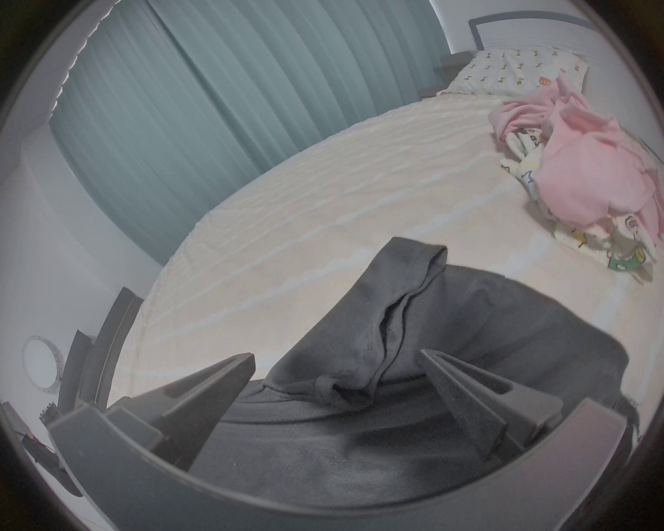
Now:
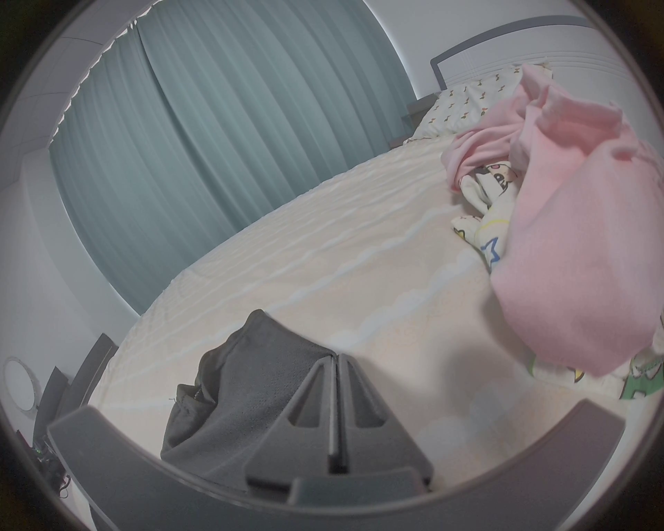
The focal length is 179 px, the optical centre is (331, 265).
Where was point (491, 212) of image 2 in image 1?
[527, 158]
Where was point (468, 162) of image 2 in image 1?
[513, 124]
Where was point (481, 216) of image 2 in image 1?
[520, 160]
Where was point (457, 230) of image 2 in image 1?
[503, 167]
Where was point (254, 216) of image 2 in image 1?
[279, 159]
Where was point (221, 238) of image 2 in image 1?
[243, 181]
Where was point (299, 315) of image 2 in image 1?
[397, 210]
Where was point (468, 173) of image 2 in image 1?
[512, 131]
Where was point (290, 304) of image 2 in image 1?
[383, 205]
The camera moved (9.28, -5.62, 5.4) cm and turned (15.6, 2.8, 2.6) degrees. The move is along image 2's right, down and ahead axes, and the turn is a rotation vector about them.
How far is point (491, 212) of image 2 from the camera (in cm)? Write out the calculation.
Same point in image 1: (527, 158)
Lens distortion: too large to triangulate
Depth by eye ≈ 9.9 cm
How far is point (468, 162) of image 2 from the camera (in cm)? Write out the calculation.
Same point in image 1: (513, 124)
Lens distortion: too large to triangulate
Depth by eye ≈ 13.1 cm
